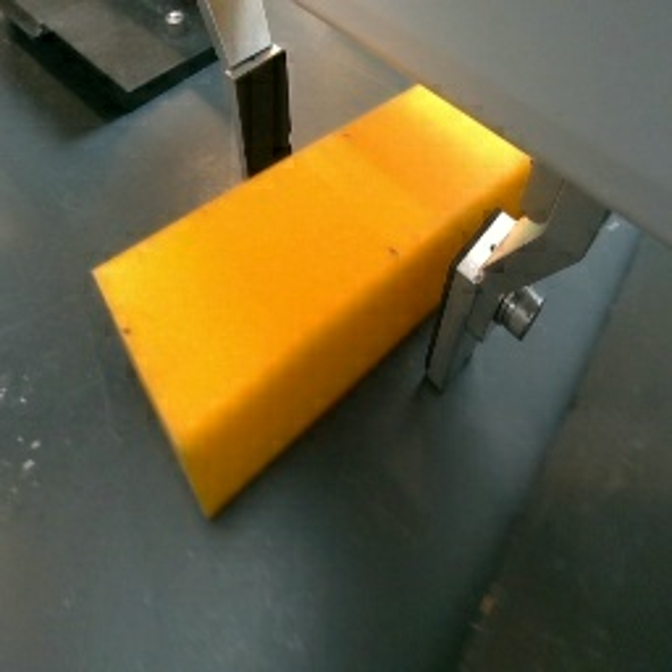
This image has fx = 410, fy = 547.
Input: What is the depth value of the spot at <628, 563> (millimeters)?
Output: 79 millimeters
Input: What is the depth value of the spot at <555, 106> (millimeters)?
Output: 57 millimeters
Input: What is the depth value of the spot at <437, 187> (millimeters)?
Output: 123 millimeters
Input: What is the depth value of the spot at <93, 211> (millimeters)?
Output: 160 millimeters
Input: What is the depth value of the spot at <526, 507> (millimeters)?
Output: 111 millimeters
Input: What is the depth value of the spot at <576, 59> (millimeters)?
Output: 52 millimeters
